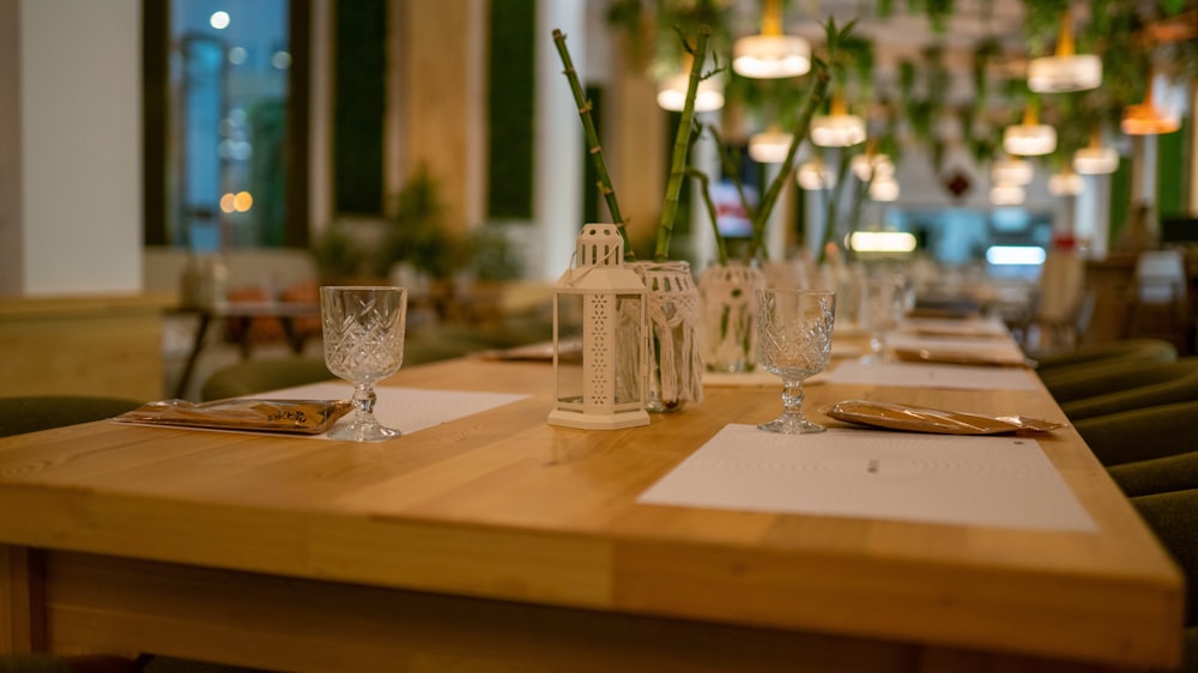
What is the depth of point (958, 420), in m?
1.31
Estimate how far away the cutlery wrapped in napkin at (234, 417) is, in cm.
131.2
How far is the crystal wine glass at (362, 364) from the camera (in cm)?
125.0
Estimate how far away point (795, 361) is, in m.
1.34
